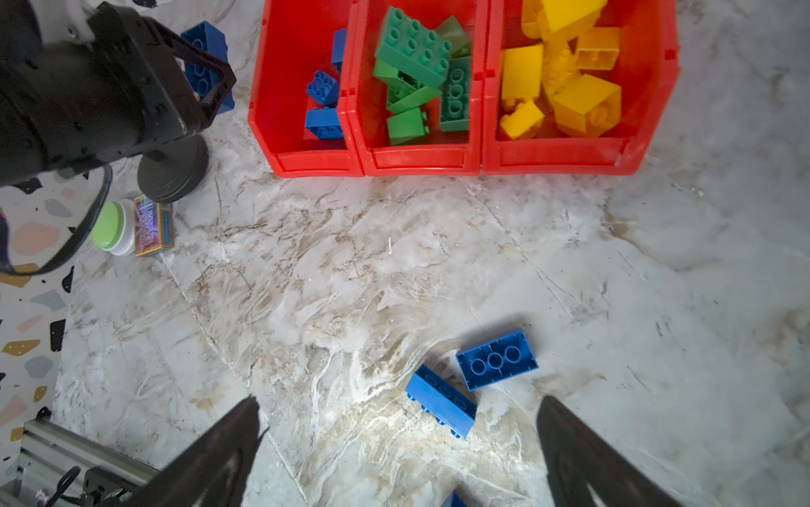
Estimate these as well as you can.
If the photo were read like a map with north at the top, which of the blue brick seen at (322, 124) or the blue lego seen at (502, 358) would be further north?
[1] the blue brick
[2] the blue lego
-> [1] the blue brick
Measuring in pixels up from the bottom edge of the photo, is the blue lego seen at (502, 358) at a greater height than the green brick seen at (411, 48)?
[1] yes
[2] no
-> [2] no
If a person described the blue lego seen at (502, 358) as being to the left of the blue brick seen at (322, 124) here, did they make an error?
[1] no
[2] yes
-> [2] yes
Filling the blank in 'the blue lego seen at (502, 358) is to the ___ of the blue brick seen at (322, 124)', which word makes it false, right or left?
[1] left
[2] right
-> [1] left
